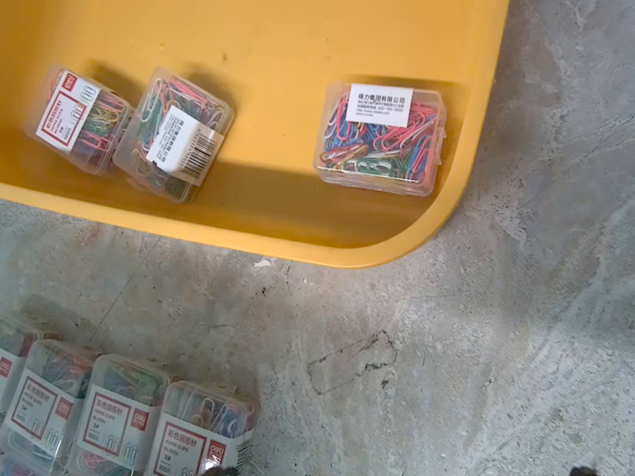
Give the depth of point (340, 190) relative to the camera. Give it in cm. Estimated at 24.8 centimeters.
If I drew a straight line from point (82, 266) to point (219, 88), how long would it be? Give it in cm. Around 15.3 centimeters.
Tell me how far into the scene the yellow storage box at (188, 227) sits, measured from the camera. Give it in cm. That's 19.7 centimeters.
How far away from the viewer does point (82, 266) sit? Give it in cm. The camera is 31.4 centimeters from point (82, 266).
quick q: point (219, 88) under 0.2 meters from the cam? No.
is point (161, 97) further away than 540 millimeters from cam No.
